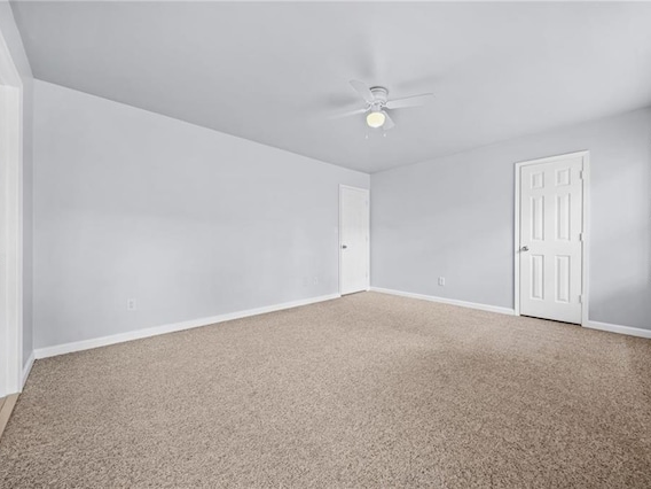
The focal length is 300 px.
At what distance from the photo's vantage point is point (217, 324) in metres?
3.88

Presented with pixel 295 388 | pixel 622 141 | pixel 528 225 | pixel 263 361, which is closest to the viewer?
pixel 295 388

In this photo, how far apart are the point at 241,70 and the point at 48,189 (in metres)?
2.11

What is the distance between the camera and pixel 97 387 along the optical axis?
7.40ft

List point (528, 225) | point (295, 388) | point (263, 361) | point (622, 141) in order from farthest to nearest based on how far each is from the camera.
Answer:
point (528, 225) → point (622, 141) → point (263, 361) → point (295, 388)

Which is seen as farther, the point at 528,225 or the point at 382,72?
the point at 528,225

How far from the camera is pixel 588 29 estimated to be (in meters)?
2.00

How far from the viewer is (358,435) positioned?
1.66 meters

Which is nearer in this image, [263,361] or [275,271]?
[263,361]

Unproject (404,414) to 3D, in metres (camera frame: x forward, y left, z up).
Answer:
(1.84, -0.48, -1.04)

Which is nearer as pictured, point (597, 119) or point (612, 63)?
point (612, 63)

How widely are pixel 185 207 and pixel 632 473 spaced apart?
13.7ft

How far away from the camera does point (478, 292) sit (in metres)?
4.55

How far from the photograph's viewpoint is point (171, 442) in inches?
64.3

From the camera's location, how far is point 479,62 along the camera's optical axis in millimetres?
2373

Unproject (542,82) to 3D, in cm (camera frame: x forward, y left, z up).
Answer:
(265, -195, 145)

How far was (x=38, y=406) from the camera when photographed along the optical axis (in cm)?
202

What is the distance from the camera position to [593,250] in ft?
11.5

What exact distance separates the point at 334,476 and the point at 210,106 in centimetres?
338

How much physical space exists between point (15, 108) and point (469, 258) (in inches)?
206

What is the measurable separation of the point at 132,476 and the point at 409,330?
9.44ft

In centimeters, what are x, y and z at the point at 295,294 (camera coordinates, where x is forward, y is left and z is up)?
(490, 48, -80)

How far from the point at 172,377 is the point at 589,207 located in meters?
4.74
